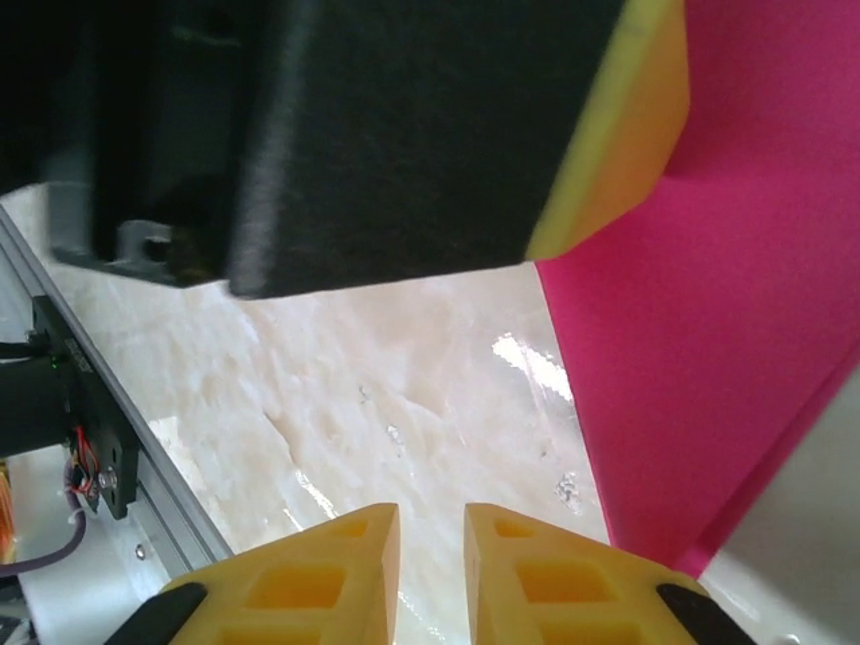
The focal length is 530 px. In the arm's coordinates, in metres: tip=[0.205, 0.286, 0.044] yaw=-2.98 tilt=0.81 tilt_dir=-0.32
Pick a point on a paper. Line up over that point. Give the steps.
Paper: at (724, 350)
Where the gripper would land: (542, 469)
Offset right in the picture ≈ 0.037 m
Offset up in the picture ≈ 0.032 m
Picture right, in the arm's axes = (cos(yaw), sin(yaw)) = (cos(-2.98), sin(-2.98)) = (-0.987, -0.161)
Picture up, in the arm's axes = (-sin(yaw), cos(yaw)) = (0.161, -0.987)
Move = offset right · picture right + offset up · picture up = 0.037 · (-0.987, -0.161) + 0.032 · (0.161, -0.987) = (-0.031, -0.038) m
New position = tip + move = (0.205, 0.286) + (-0.031, -0.038) = (0.174, 0.248) m
Length of the move = √((-0.031)² + (-0.038)²) = 0.049 m
Lined up before the move (within 0.02 m)? 0.049 ≥ 0.02, so no
